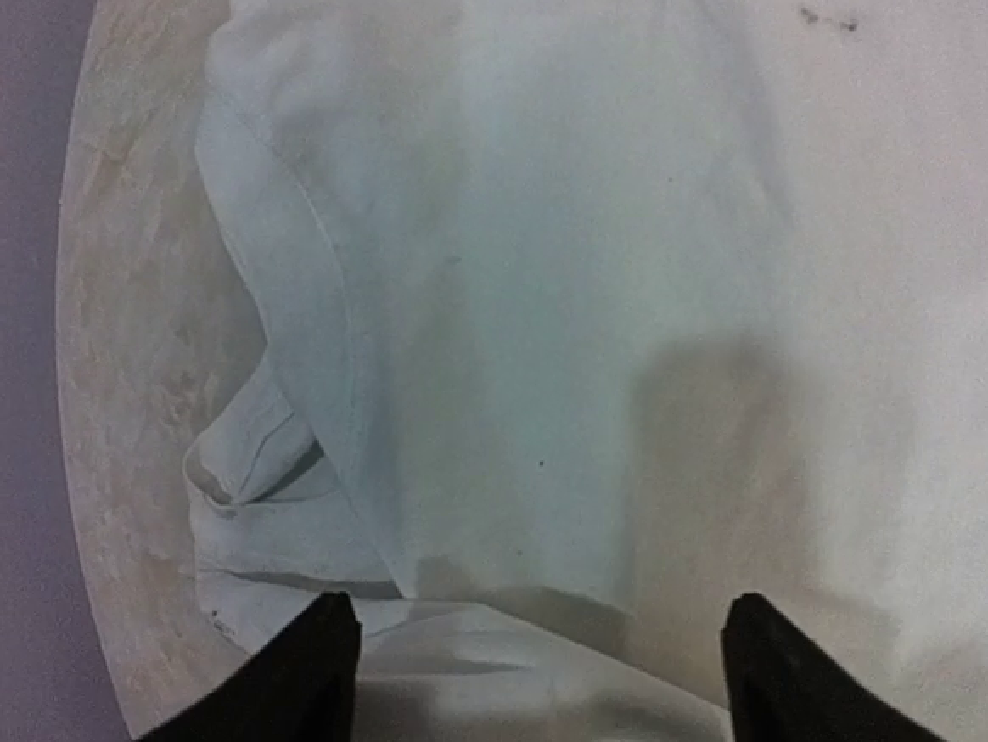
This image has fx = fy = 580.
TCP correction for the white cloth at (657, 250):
right 3 centimeters; up 5 centimeters
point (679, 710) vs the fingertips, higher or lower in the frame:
lower
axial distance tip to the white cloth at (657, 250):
7 centimeters
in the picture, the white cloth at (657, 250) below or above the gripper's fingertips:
above
